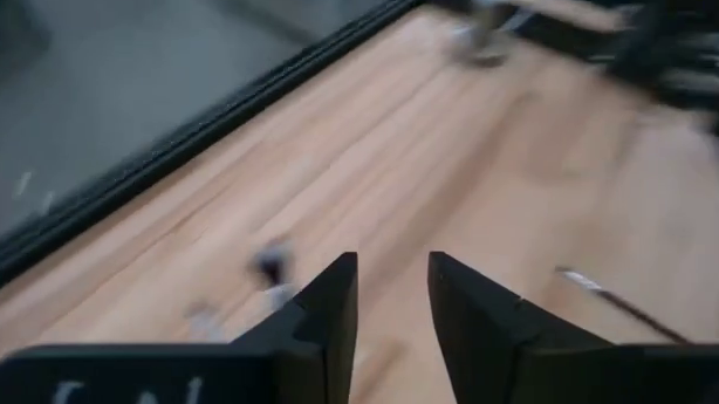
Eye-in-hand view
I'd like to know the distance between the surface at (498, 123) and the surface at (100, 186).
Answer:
I'd say 46.2 cm.
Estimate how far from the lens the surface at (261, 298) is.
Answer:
Its depth is about 34.0 cm.
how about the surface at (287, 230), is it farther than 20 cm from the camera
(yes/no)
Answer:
yes
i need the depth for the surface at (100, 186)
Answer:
Its depth is about 39.0 cm.
